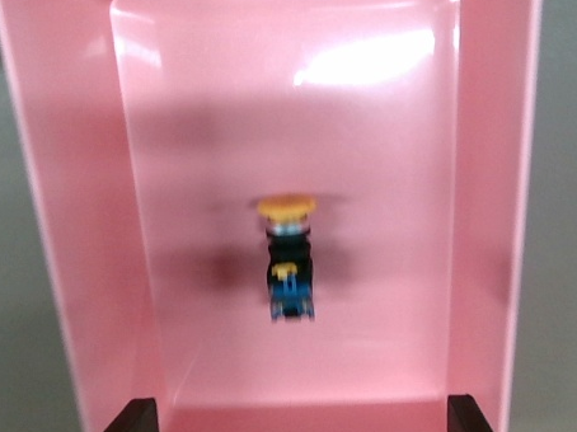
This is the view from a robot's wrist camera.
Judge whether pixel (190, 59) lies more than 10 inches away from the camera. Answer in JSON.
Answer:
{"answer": true}
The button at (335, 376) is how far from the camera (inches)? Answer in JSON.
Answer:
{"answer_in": null}
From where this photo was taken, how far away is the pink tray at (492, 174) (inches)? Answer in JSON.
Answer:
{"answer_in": 10.4}
